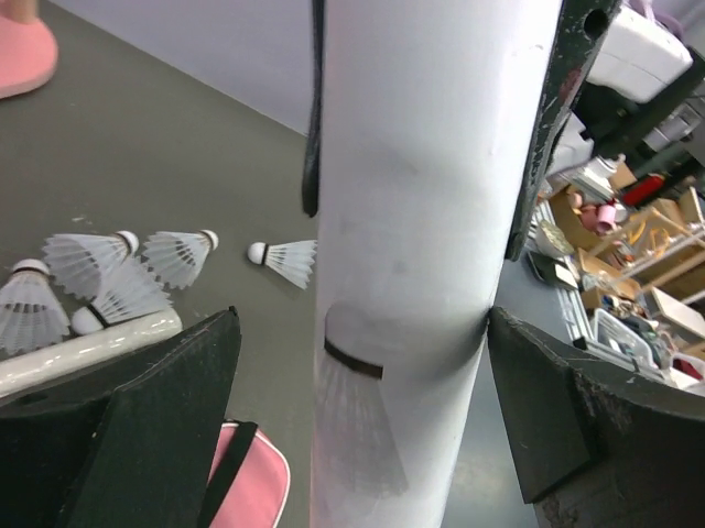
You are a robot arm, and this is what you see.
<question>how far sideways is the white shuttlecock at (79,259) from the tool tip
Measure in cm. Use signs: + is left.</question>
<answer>26</answer>
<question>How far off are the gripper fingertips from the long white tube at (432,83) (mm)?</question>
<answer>79</answer>
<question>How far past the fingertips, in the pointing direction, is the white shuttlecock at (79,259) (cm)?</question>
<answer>17</answer>
